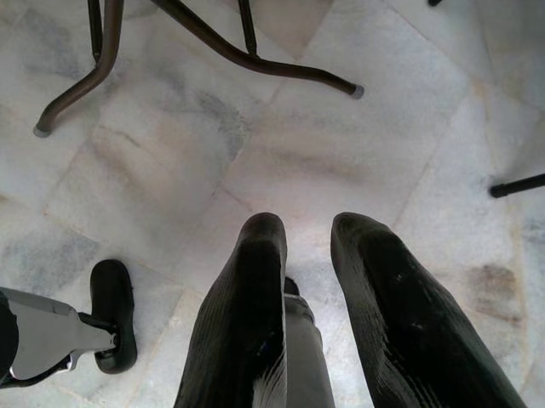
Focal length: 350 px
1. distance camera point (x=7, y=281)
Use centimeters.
It's 64.3 centimeters away.
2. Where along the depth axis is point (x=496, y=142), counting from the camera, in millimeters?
Depth: 688 millimeters.
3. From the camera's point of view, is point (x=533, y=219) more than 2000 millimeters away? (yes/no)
No
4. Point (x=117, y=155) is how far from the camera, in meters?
Close to 0.683 meters.
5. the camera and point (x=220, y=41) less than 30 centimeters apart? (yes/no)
No
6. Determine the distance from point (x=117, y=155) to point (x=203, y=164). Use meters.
That's roughly 0.173 meters.
